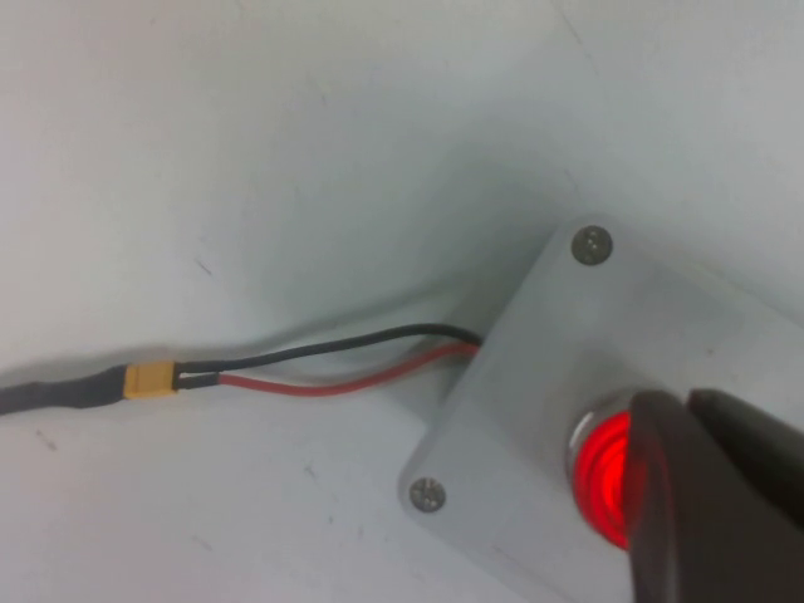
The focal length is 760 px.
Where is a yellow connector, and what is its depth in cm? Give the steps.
Position in the image: (148, 380)
Edge pixels: (125, 382), (172, 378)
Size in pixels = sqrt((172 - 125)**2 + (382 - 378)**2) = 47 px
True size ~ 1.5 cm
Depth = focal length * true size / size in pixels = 760 * 1.5 / 47 = 24.3 cm
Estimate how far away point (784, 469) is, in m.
0.083
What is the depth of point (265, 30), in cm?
22.1
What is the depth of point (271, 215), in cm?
22.5
